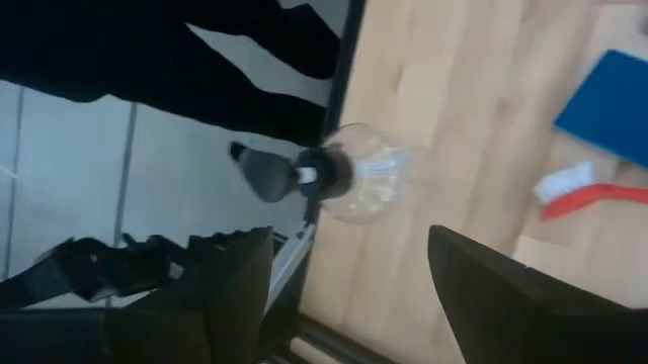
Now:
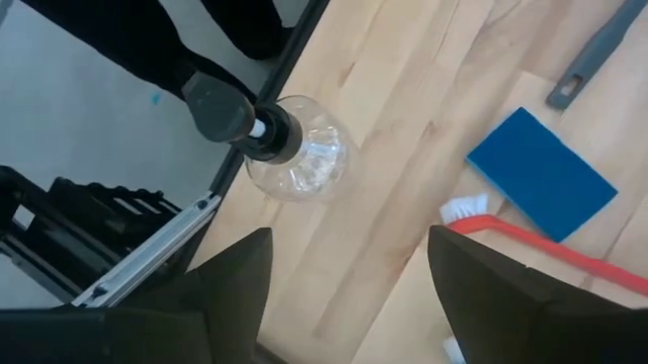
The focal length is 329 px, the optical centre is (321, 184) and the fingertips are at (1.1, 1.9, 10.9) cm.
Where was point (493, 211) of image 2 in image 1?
[604, 178]
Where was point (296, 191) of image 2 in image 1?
[371, 212]
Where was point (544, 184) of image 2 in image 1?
out of view
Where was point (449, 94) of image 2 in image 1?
[513, 63]
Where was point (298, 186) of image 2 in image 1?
[371, 207]
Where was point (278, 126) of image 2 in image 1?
[324, 168]
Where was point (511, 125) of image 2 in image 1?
[601, 74]
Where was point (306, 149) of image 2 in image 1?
[362, 174]
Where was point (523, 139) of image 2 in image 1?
[622, 84]
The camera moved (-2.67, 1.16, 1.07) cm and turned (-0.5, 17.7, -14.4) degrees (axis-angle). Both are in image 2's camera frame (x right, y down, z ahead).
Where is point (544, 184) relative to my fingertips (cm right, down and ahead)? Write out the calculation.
In image 1: out of view, so can't triangulate
Depth: about 27.8 cm
Right of the camera: about 19.1 cm
Down from the camera: about 0.0 cm
From the fingertips = (right, down, depth) - fingertips = (19.1, 0.0, 27.8) - (1.1, 1.9, 10.9) = (18.0, -1.9, 16.9) cm
Between the fingers? no
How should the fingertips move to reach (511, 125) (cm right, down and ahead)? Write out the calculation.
In image 1: (601, 74)
Lens distortion: small
Without the rotation = (601, 74) rotated by (0.5, -17.7, 14.4) degrees = (474, 140)
Parallax in x = 474 - 511 = -37 px
Pixels from centre = 474 - 321 = 153 px
Depth = (focal length * move right - pixels from centre * move ahead) / parallax = (329 * (-2.67) - 153 * 1.07) / (-37) = (-878.43 - 163.71) / (-37) = -1042.14 / (-37) = 28.2 cm
Right of the camera: about 16.5 cm
Down from the camera: about -5.0 cm
From the fingertips = (right, down, depth) - fingertips = (16.5, -5.0, 28.2) - (1.1, 1.9, 10.9) = (15.4, -6.9, 17.3) cm
Between the fingers? no
